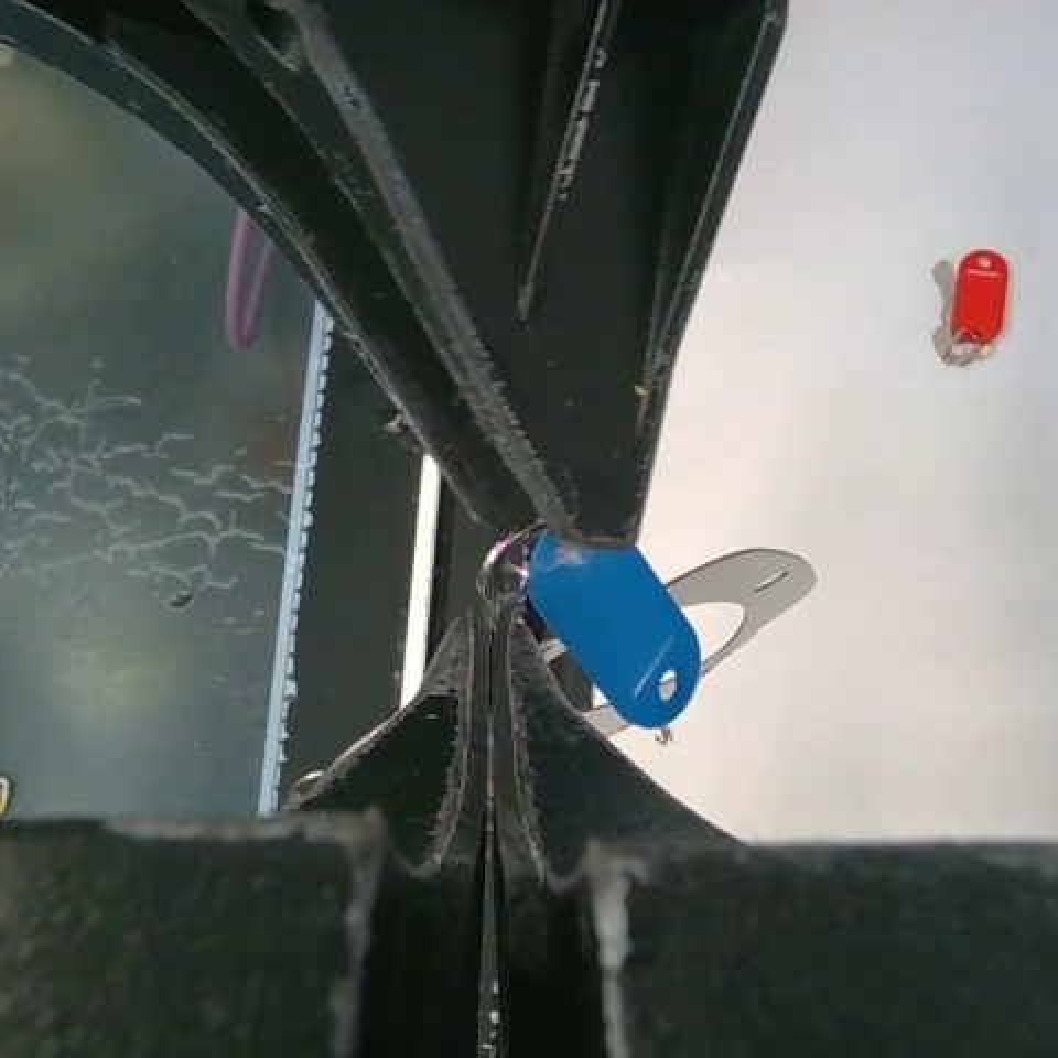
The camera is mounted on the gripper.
Operator: Report the vector from the camera to the blue key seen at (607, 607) as three numbers in cm, with axes x right, y down, z forward.
Robot: [1.8, 1.4, 16.6]
